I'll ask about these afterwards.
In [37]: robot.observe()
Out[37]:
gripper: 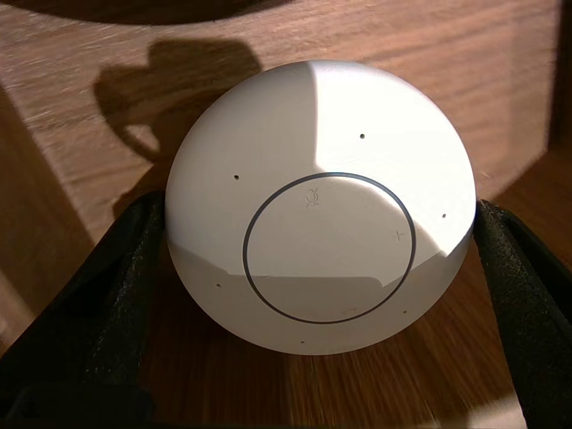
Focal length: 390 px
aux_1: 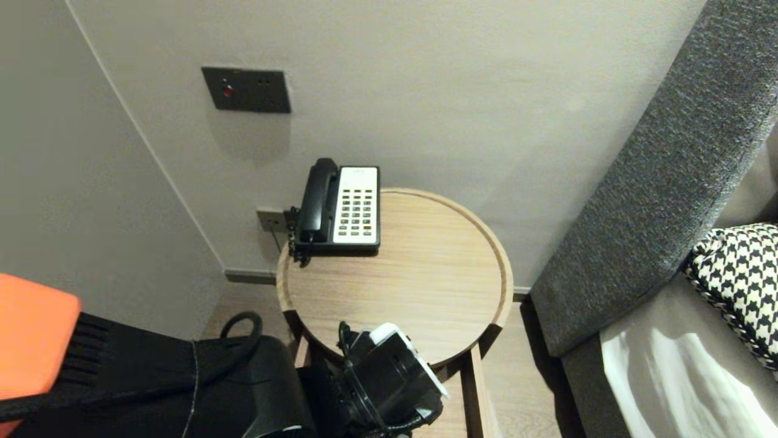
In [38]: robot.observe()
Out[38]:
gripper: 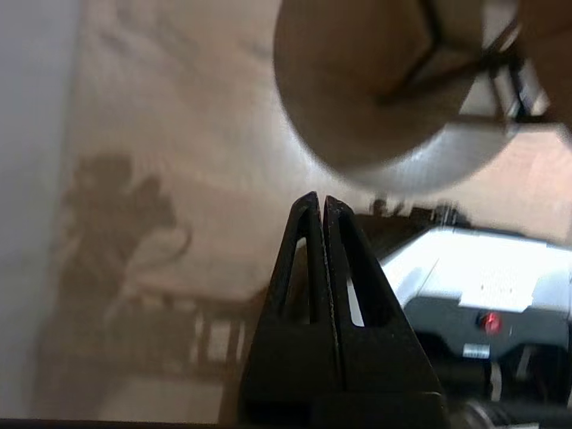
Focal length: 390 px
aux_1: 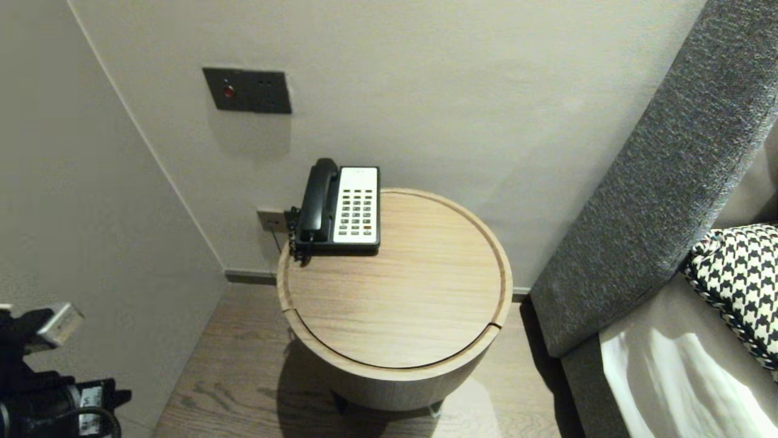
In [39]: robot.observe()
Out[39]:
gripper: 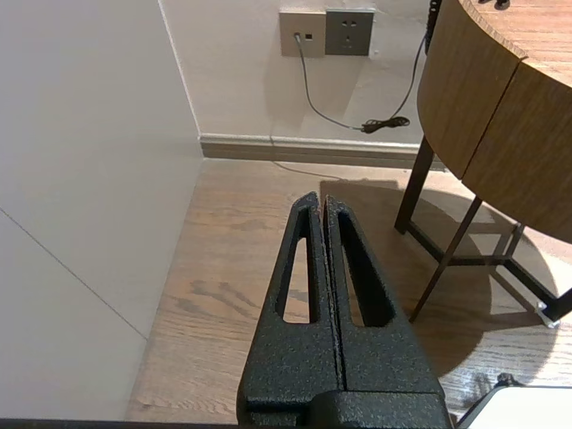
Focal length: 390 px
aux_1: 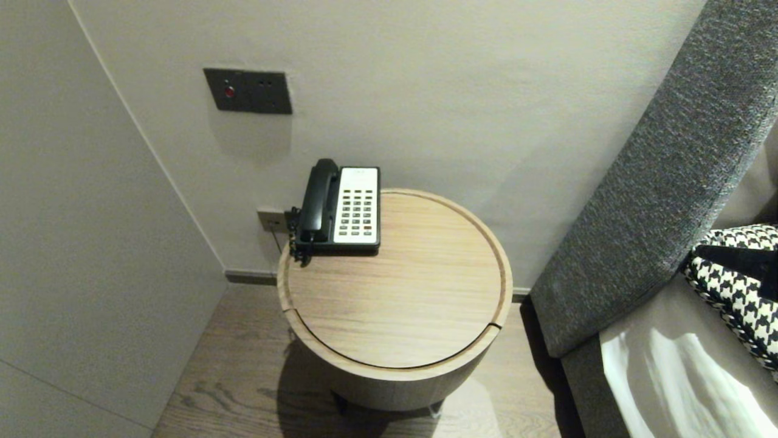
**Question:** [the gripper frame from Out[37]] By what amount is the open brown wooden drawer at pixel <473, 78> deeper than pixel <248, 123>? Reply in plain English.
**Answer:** Seen from the camera, the open brown wooden drawer at pixel <473, 78> lies further off than pixel <248, 123> by about 67 millimetres.

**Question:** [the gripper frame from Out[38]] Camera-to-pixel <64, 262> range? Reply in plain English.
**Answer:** In camera coordinates, pixel <64, 262> has a depth of 798 millimetres.

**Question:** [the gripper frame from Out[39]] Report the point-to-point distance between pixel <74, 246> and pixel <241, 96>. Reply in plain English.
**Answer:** From pixel <74, 246> to pixel <241, 96> it is 533 millimetres.

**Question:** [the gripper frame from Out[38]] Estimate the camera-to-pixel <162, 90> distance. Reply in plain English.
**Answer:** Pixel <162, 90> is at a depth of 764 millimetres.

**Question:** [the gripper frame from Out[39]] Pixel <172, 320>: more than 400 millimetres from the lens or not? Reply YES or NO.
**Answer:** YES.

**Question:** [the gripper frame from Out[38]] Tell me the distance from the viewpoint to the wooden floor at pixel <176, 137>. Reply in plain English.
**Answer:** The wooden floor at pixel <176, 137> has a depth from the camera of 776 millimetres.

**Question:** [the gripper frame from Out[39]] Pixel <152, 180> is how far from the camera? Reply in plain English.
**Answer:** The range from the camera to pixel <152, 180> is 840 millimetres.

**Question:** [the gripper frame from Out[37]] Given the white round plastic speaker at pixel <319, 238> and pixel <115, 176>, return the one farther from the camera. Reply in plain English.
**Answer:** For the white round plastic speaker at pixel <319, 238> versus pixel <115, 176>, the deeper object is pixel <115, 176>.

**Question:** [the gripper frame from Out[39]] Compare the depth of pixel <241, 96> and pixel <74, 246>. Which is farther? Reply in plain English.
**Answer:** Of pixel <241, 96> and pixel <74, 246>, the one with the larger depth is pixel <241, 96>.

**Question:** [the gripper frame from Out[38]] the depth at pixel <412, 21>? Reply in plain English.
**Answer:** Along the camera's viewing axis, pixel <412, 21> is 793 millimetres out.

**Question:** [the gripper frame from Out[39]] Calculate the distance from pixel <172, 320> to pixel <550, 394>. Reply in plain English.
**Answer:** From pixel <172, 320> to pixel <550, 394> it is 741 millimetres.

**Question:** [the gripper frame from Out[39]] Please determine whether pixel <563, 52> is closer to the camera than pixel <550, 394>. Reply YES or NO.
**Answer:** YES.

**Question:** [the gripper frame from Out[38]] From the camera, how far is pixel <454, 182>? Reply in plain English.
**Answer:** Pixel <454, 182> appears at a camera distance of 841 millimetres.

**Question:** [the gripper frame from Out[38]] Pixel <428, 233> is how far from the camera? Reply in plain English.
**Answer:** Pixel <428, 233> lies at roughly 539 millimetres from the camera.

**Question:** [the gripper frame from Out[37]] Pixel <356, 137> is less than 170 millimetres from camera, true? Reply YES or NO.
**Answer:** YES.

